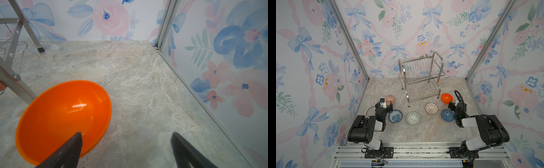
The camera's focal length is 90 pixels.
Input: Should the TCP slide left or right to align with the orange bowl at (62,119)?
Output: Left.
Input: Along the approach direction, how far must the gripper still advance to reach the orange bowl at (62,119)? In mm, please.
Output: 49 millimetres.
